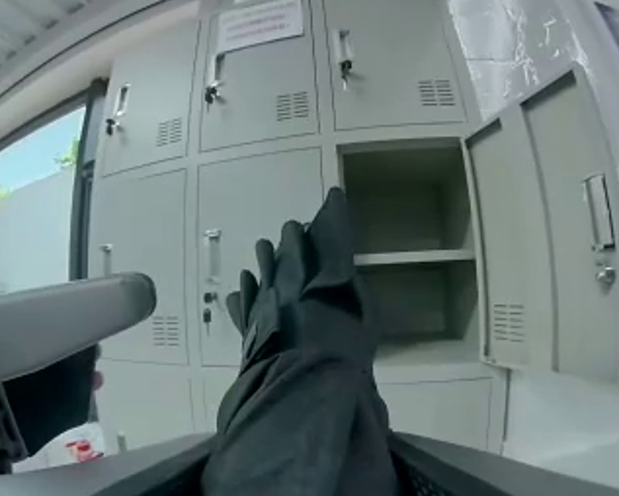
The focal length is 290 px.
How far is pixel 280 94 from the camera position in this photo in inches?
23.10

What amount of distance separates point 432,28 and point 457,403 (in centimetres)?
77.1

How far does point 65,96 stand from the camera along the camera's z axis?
167.0 cm

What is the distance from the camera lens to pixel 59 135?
1.63 meters

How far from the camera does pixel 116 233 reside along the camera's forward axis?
611 mm

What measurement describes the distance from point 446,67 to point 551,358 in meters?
0.57

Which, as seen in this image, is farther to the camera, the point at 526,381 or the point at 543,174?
the point at 526,381

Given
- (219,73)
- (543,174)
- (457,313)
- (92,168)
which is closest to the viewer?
(543,174)

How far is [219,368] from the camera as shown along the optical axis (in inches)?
20.80

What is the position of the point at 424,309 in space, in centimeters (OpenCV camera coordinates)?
(35.8, 18.7, 86.6)

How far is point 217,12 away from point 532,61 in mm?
811

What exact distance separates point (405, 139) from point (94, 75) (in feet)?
6.97

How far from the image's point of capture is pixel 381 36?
0.57 meters

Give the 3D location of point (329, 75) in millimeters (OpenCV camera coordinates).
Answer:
(40, -361, 575)

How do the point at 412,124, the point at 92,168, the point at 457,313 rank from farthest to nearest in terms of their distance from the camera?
the point at 92,168 → the point at 457,313 → the point at 412,124

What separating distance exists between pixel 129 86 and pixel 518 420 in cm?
116.0

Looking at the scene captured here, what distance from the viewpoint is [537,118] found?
14.12 inches

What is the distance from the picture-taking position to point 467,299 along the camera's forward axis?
2.184 ft

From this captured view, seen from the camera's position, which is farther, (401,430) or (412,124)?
(412,124)

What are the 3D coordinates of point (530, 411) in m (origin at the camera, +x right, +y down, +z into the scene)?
(0.388, 0.276, 0.398)

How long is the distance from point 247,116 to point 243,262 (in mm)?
308

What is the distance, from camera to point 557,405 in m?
0.36

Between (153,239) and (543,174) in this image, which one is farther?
(153,239)
